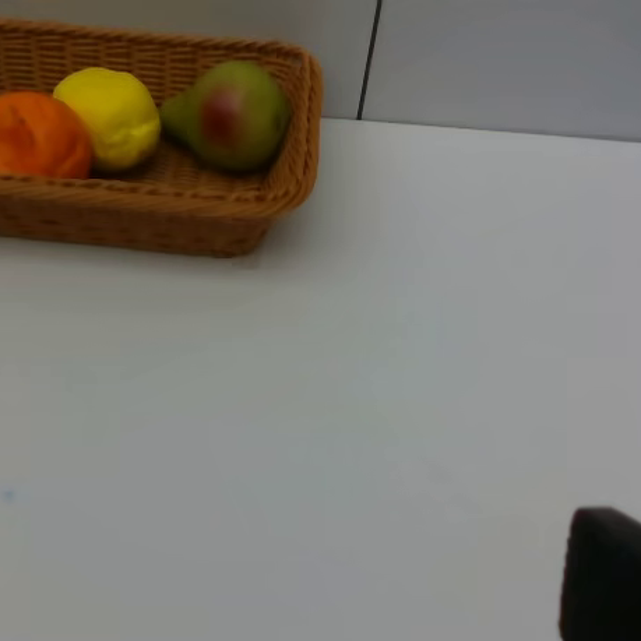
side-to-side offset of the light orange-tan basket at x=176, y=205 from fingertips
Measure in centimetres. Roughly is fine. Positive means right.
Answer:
-2
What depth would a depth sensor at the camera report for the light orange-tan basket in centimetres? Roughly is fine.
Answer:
47
